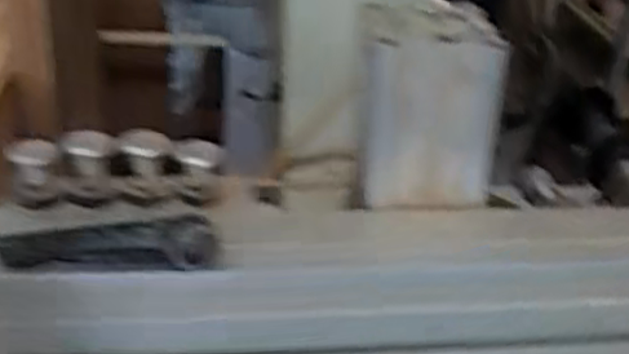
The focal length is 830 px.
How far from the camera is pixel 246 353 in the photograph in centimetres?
41.5

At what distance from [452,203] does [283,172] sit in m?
0.148

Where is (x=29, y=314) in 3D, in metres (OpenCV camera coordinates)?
(-0.124, 0.061, 0.382)

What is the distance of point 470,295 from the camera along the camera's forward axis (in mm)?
399

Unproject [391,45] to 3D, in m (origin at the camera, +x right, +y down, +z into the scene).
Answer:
(0.037, -0.061, 0.393)

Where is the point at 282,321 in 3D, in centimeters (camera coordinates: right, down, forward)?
(-1.5, 6.8, 39.7)

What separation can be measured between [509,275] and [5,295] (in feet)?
0.744

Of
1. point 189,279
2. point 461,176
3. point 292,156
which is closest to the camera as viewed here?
point 189,279

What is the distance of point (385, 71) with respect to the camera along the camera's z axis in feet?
1.325

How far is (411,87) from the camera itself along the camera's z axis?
39.9cm

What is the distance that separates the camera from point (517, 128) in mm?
2687

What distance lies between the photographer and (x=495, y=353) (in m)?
0.422

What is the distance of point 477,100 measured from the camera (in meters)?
0.401

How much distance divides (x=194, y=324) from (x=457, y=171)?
149 mm

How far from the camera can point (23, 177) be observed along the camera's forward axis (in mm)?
420

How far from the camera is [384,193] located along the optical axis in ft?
1.409

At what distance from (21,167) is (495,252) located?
228 millimetres

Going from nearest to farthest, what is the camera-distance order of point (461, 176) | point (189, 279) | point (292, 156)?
point (189, 279) < point (461, 176) < point (292, 156)

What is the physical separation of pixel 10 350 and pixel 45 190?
78mm

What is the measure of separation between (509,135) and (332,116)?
2.340 meters

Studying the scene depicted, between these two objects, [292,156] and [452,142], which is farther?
[292,156]

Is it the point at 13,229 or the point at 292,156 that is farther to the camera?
the point at 292,156

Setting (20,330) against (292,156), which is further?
(292,156)
